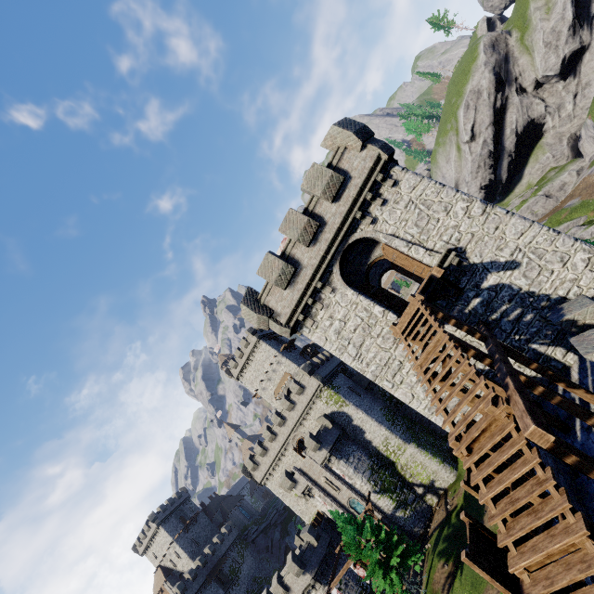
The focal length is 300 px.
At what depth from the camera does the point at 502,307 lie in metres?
12.9

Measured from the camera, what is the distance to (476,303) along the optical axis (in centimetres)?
1325

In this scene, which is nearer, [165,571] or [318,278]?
[318,278]

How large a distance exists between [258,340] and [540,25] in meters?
74.9

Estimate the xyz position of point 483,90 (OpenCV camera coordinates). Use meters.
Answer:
(35.34, -39.22, 56.41)

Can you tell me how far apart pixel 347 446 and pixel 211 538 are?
5612 cm

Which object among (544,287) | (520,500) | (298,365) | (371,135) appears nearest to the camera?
(520,500)

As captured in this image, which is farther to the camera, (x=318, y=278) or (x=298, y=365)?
(x=298, y=365)

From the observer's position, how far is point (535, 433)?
5.43 m

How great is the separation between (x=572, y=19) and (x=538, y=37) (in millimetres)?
4364

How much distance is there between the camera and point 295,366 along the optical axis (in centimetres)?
5659

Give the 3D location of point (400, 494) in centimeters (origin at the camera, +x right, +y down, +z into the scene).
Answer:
(1308, 2492, 3753)

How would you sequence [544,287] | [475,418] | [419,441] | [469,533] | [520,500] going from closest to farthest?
[520,500], [469,533], [544,287], [475,418], [419,441]

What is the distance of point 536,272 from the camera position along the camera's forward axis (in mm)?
12461

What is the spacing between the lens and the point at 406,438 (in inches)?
1585

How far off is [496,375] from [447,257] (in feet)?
18.2

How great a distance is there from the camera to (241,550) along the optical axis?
66875 millimetres

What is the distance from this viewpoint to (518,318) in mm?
12695

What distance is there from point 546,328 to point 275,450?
42.6 meters

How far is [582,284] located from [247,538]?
84373mm

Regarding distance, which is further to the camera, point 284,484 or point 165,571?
point 165,571

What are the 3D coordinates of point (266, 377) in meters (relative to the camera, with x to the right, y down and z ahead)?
(-5.97, 15.88, 58.75)

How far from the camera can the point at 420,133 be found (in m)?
79.2
